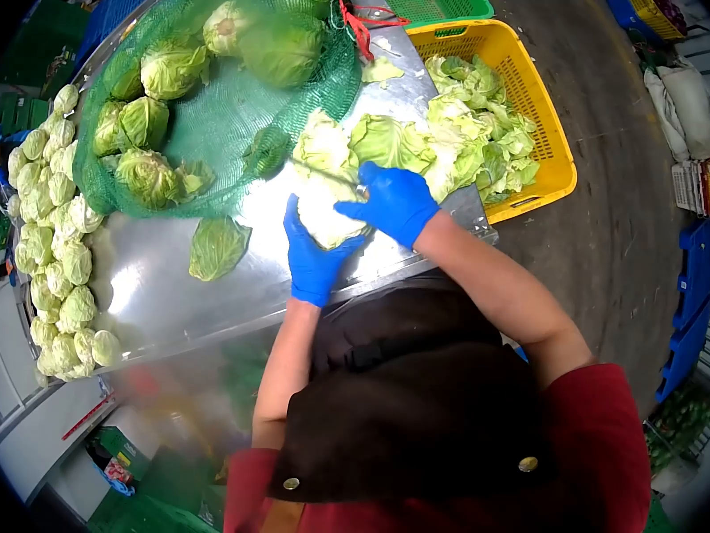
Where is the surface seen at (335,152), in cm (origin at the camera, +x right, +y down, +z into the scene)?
(-3.2, -17.8, 40.3)

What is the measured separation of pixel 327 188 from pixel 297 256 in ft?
0.342

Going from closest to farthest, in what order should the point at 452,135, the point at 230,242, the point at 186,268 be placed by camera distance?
1. the point at 452,135
2. the point at 230,242
3. the point at 186,268

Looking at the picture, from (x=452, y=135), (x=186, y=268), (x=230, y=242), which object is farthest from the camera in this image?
(x=186, y=268)

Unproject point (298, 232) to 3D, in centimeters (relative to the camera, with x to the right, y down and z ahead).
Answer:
(-8.0, -4.8, 37.9)

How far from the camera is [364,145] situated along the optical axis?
448mm

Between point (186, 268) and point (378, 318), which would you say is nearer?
point (378, 318)

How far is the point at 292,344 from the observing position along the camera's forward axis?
369 mm

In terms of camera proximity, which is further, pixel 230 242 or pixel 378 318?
pixel 230 242

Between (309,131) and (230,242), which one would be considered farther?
(230,242)

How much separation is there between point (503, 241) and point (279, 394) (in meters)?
1.281

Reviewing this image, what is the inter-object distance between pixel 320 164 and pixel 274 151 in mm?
87

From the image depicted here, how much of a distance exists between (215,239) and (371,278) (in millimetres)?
302

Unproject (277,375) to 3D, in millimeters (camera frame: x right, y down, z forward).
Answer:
(-110, 153, 354)

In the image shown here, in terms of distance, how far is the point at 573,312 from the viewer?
1358 mm

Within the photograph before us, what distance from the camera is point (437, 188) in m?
0.424

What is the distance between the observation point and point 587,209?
113.4 cm

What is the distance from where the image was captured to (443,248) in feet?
0.974

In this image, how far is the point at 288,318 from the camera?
391 mm

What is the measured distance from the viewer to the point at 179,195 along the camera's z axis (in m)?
0.467

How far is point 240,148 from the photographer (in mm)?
467

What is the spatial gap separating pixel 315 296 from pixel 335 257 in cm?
6.1

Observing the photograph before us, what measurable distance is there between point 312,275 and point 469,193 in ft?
1.038
